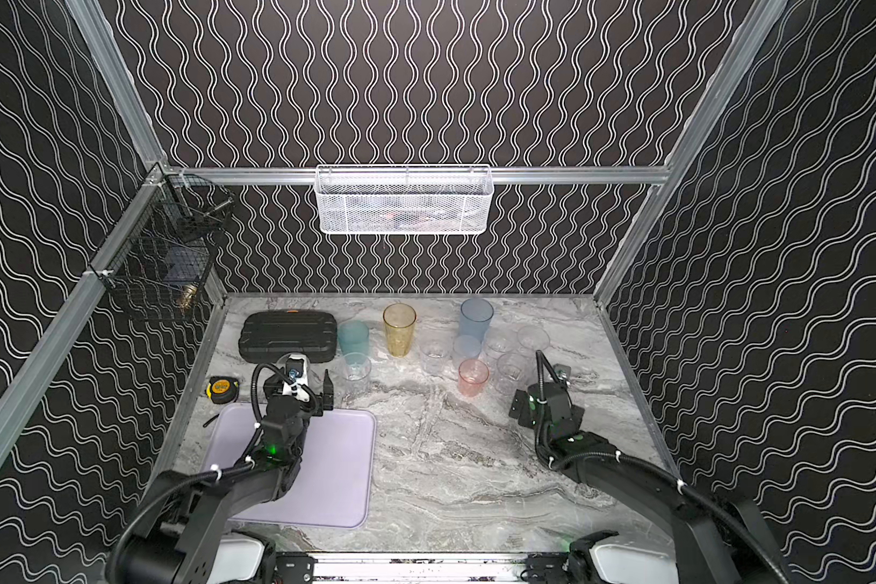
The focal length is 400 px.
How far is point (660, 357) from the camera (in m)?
0.984
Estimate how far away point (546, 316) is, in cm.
118.4
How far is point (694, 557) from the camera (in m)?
0.434
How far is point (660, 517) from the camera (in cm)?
49.2
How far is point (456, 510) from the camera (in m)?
0.839
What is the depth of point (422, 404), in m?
0.997
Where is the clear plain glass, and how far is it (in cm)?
(436, 349), 107.5 cm
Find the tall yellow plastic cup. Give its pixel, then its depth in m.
(399, 321), 0.996 m
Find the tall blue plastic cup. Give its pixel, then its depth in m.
(476, 314), 0.994 m
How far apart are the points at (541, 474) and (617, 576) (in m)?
0.289
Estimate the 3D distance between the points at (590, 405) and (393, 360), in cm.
50.8
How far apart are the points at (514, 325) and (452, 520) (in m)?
0.582
